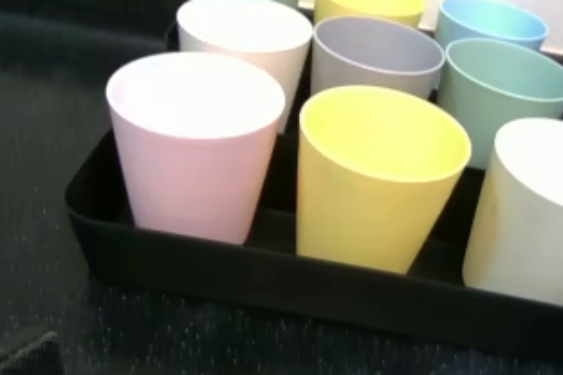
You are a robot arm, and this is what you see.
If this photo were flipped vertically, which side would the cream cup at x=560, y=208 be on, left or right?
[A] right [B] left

[A] right

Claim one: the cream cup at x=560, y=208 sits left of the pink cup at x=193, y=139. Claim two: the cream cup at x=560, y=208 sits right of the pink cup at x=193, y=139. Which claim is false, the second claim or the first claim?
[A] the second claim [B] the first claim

[B] the first claim

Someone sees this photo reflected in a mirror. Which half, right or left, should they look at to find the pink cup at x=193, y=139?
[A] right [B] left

[A] right

